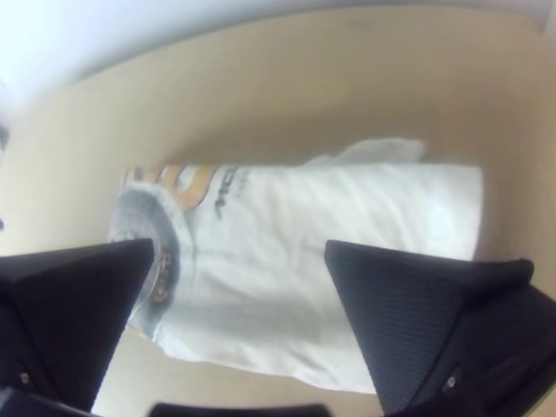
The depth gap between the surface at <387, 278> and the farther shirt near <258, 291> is 10.6 cm.
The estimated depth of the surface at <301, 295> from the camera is 17.0 cm.
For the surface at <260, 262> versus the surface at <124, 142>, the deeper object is the surface at <124, 142>.
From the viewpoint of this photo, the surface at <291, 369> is 16.5 cm away.
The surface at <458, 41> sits 24.2 cm from the camera.
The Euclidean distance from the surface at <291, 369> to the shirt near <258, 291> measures 6.0 cm.
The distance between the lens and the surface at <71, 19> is 43.9 cm.
